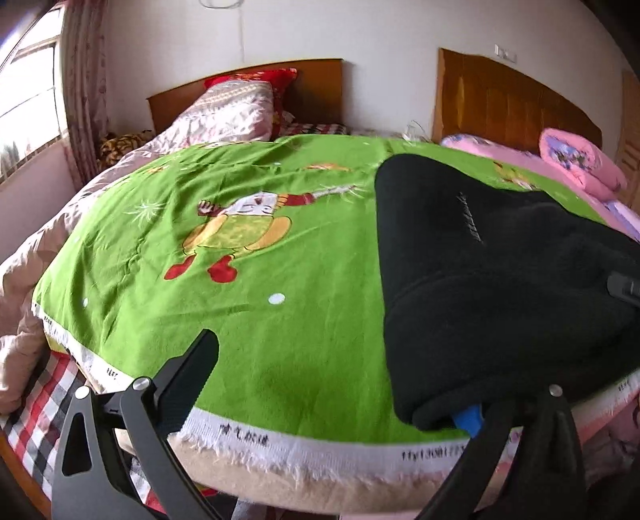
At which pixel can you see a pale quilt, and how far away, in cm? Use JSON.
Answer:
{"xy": [223, 117], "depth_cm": 98.3}

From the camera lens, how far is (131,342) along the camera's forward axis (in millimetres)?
134

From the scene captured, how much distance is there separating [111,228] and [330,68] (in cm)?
148.0

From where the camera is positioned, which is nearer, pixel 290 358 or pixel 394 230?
pixel 290 358

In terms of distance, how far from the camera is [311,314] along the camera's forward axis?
0.471 ft

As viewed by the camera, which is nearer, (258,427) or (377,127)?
(258,427)

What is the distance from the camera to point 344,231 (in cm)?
20.4

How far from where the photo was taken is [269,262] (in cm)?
17.9

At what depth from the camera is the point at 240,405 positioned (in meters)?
0.102

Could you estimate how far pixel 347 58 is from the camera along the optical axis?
1100 mm

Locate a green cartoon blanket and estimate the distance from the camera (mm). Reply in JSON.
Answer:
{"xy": [260, 259], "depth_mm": 181}

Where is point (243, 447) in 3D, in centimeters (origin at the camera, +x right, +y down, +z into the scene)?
(-3.4, 8.3, 8.5)

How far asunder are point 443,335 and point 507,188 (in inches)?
15.04

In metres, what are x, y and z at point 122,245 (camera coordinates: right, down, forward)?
(-0.214, -0.019, 0.208)

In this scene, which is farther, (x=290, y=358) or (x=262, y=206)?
(x=262, y=206)

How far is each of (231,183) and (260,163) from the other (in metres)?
0.072

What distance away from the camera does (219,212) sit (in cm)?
23.8

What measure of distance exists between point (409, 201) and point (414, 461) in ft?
0.508

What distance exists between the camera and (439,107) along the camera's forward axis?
3.792ft
